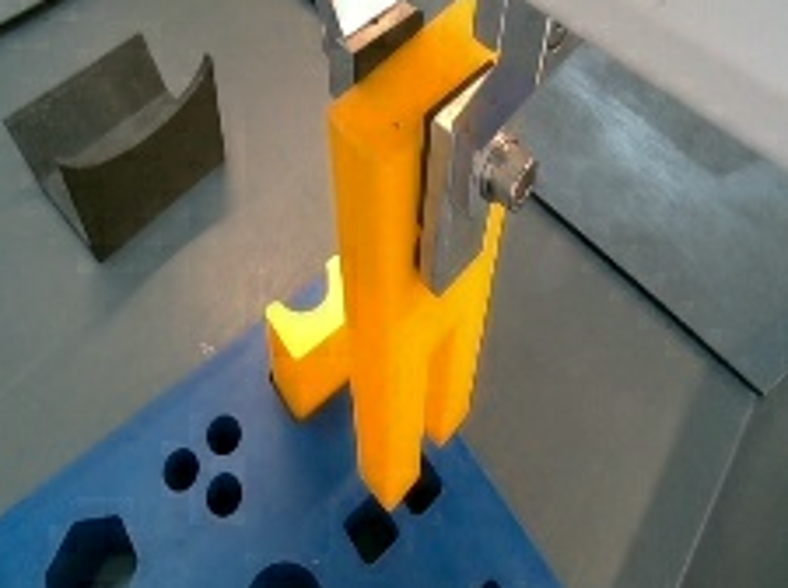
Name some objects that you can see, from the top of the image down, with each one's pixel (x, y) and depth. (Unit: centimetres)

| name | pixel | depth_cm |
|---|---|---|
| dark gray curved block | [110, 148] | 44.1 |
| yellow arch block | [306, 348] | 27.4 |

